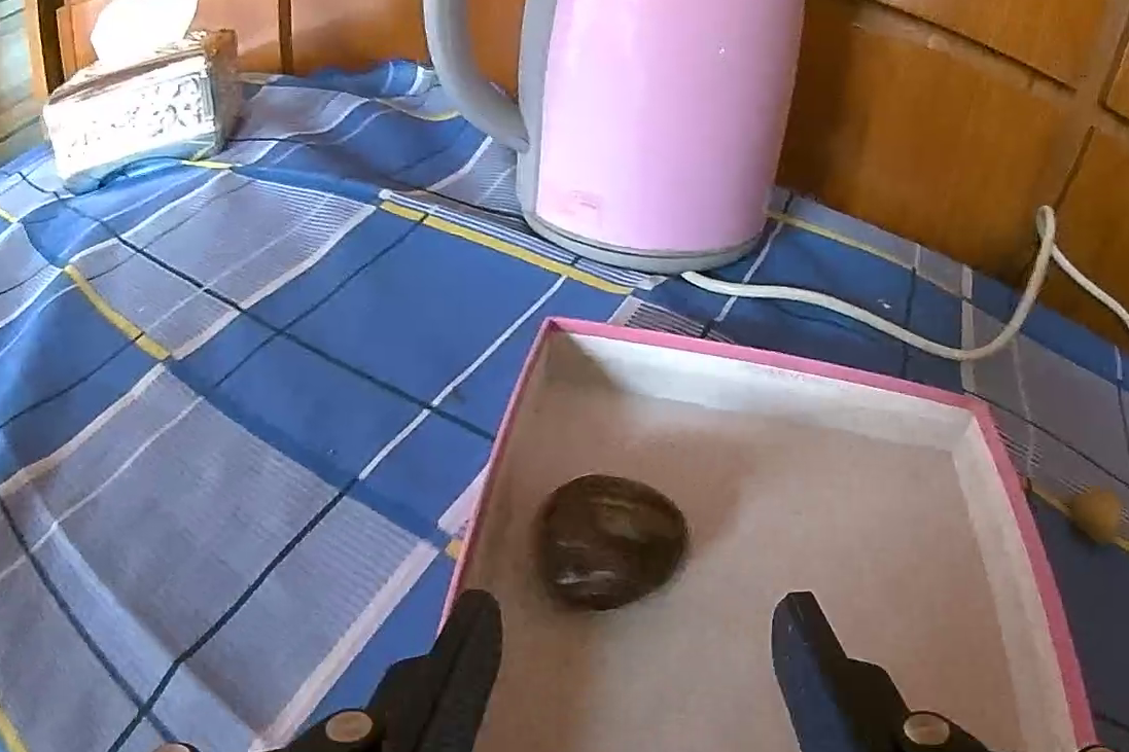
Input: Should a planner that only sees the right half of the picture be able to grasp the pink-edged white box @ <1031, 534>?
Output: Yes
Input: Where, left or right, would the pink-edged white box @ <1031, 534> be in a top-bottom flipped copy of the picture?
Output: Right
